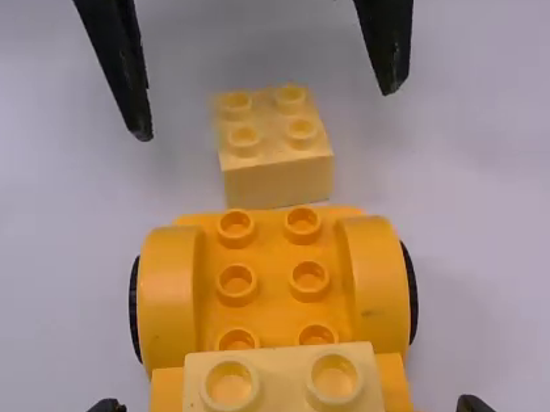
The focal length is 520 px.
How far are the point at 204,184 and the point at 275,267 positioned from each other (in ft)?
0.186

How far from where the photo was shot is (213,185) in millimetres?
166

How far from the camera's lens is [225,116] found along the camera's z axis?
15.9cm

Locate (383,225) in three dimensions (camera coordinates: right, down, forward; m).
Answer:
(0.025, 0.004, 0.117)

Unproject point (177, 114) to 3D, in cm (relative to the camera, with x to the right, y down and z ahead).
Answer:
(-3.5, -3.3, 19.1)

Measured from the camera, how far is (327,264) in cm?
11.9

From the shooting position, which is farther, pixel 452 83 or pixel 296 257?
pixel 452 83

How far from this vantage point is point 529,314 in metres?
0.131

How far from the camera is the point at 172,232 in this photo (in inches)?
4.60

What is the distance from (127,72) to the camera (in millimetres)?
134

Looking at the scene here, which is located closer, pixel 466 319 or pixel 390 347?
pixel 390 347

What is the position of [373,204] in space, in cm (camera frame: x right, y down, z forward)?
(3.0, 0.0, 15.9)

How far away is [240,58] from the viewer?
8.42 inches

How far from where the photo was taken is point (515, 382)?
0.389 ft

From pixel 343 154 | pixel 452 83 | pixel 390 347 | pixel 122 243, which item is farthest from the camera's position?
pixel 452 83

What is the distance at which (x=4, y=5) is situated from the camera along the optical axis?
0.822 ft

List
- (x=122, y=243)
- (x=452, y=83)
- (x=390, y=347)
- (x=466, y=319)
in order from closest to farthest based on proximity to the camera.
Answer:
(x=390, y=347)
(x=466, y=319)
(x=122, y=243)
(x=452, y=83)

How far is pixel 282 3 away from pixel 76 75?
98 millimetres

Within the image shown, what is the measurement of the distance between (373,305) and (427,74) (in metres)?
0.128

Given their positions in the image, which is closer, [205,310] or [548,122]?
[205,310]

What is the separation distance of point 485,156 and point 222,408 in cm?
13.1

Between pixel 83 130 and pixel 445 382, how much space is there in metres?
0.146
